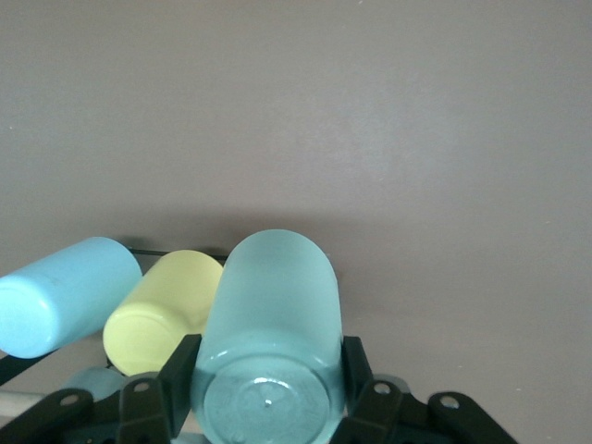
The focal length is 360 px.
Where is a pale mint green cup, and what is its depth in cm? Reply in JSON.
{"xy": [269, 342], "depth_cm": 12.9}
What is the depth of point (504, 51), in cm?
33.7
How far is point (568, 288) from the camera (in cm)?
36.3
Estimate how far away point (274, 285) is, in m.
0.162
